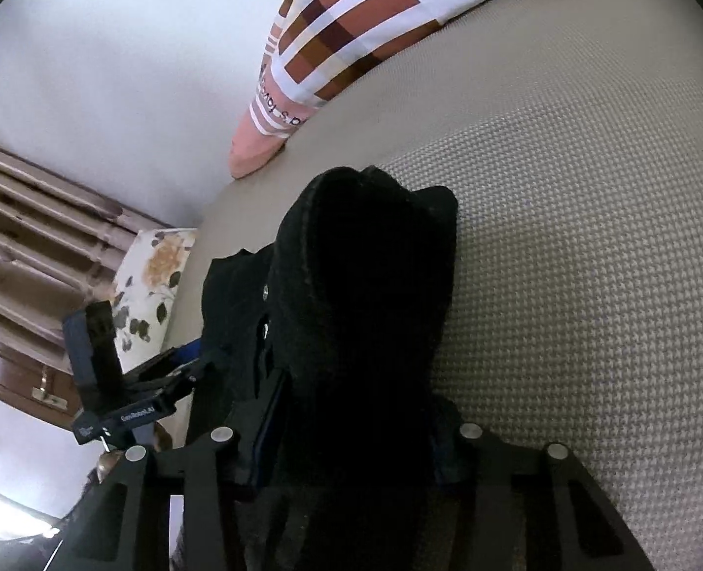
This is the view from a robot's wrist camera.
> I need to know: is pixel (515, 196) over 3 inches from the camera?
Yes.
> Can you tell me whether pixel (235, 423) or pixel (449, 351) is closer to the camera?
Pixel (235, 423).
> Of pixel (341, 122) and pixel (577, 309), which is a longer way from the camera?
Pixel (341, 122).
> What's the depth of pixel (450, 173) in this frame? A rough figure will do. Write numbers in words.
Five inches.
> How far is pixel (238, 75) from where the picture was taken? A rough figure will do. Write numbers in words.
Eighteen inches.
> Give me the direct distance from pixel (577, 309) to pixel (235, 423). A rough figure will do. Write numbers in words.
Four inches.
